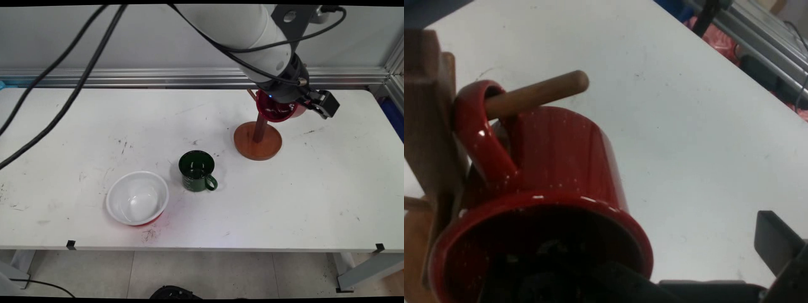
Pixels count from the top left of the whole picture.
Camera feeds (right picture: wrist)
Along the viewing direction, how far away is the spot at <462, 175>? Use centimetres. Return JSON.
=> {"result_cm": 20.1}
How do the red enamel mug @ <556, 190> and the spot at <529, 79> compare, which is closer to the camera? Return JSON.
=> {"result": "red enamel mug @ <556, 190>"}
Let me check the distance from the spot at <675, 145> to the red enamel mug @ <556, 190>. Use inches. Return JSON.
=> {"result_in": 15.0}
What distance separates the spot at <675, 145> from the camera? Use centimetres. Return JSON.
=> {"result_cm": 52.0}
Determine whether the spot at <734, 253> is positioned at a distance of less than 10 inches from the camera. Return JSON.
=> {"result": false}
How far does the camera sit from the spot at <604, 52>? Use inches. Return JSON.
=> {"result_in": 22.3}
